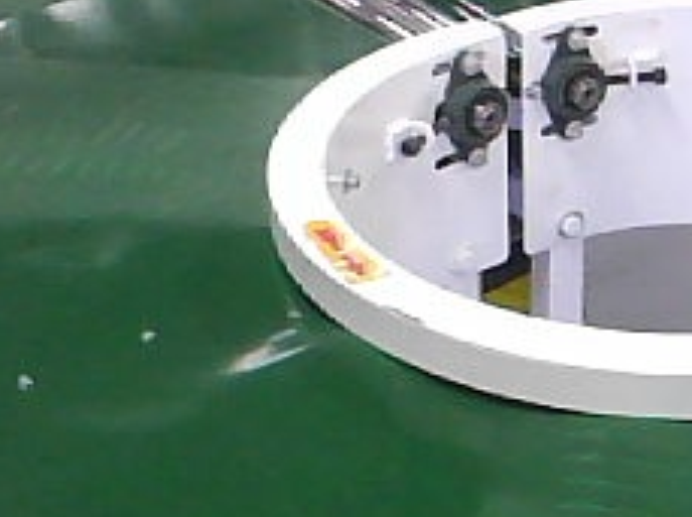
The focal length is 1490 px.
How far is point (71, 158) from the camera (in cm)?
117.2
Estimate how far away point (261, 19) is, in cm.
143.4
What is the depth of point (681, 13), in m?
1.36
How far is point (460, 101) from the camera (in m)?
1.26
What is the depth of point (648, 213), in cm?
143.3
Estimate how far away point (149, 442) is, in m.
0.85
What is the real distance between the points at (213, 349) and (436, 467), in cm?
19.5
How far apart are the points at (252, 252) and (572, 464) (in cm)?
31.1
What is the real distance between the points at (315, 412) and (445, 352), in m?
0.08
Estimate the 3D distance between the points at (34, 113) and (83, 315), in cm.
33.2
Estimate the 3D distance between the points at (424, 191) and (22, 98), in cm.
35.2
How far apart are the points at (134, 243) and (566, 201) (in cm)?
47.2
